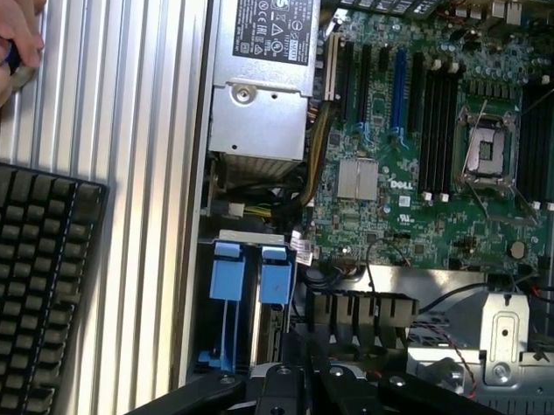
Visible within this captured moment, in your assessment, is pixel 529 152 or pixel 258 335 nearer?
pixel 258 335

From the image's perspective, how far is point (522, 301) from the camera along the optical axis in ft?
1.032

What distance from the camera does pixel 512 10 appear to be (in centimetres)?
37.8

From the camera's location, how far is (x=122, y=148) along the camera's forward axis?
374mm

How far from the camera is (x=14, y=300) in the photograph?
0.330 meters

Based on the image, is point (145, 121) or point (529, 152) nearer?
point (145, 121)

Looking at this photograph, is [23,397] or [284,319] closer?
[284,319]

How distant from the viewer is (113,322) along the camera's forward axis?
0.374 m

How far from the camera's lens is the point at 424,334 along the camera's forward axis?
0.347m

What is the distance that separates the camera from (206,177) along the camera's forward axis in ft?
0.809

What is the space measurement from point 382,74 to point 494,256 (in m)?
0.248

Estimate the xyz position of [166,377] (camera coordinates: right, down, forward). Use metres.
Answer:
(-0.123, 0.191, 0.379)

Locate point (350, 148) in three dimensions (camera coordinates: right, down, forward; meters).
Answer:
(0.081, -0.065, 0.381)

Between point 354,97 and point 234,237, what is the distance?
23.7 centimetres

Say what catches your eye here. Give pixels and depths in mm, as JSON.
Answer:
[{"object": "power-supply label", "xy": [271, 28], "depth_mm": 226}, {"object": "black keyboard", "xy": [40, 285], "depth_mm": 329}, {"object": "motherboard", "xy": [406, 199], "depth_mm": 387}]

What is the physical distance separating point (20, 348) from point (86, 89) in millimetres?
272

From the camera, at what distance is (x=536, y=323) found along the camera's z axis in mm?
393

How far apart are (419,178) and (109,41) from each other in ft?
1.228
